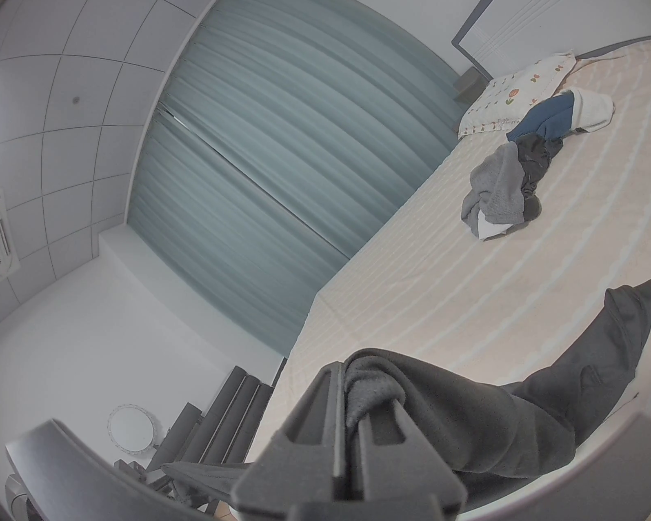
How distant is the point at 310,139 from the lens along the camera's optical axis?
1480mm

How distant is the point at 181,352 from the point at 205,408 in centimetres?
71.1

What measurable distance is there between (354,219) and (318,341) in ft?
3.50

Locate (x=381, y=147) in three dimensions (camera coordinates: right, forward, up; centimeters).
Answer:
(40.1, 140.4, 83.2)

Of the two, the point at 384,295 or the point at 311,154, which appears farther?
the point at 311,154

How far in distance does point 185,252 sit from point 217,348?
1.17 meters

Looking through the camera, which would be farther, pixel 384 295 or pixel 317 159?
pixel 317 159

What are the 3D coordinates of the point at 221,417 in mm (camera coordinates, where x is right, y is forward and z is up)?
(-1081, 1742, -1593)

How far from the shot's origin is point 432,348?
36.2cm

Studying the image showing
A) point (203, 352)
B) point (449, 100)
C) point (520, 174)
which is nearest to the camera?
point (520, 174)

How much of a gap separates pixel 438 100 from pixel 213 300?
3.10m

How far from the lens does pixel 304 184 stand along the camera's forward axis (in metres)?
1.64

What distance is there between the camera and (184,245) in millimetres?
2205

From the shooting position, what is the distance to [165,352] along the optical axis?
205.6 cm

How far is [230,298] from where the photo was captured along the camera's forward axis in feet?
7.82

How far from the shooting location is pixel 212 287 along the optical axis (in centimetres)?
237.6

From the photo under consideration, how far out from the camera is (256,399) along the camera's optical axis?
206.5 cm

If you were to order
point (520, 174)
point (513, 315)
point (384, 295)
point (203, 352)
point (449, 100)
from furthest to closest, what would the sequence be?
point (203, 352)
point (449, 100)
point (384, 295)
point (520, 174)
point (513, 315)

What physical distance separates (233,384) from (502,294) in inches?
101.90

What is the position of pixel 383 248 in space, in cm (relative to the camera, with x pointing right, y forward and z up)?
(29.1, 103.6, 6.0)

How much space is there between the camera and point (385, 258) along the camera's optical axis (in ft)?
3.00

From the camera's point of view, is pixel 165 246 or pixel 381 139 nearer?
pixel 381 139

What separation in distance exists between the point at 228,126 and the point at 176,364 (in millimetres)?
2567
